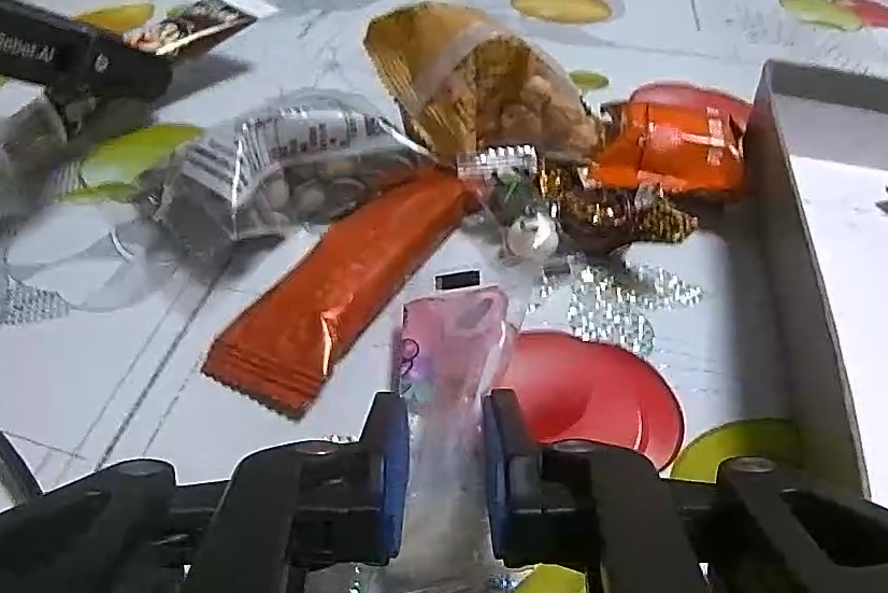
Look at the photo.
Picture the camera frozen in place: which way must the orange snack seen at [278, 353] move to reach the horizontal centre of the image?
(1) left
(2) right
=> (2)
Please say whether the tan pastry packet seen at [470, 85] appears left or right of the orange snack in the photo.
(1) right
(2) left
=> (1)
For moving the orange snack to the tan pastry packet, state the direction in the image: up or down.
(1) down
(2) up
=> (2)
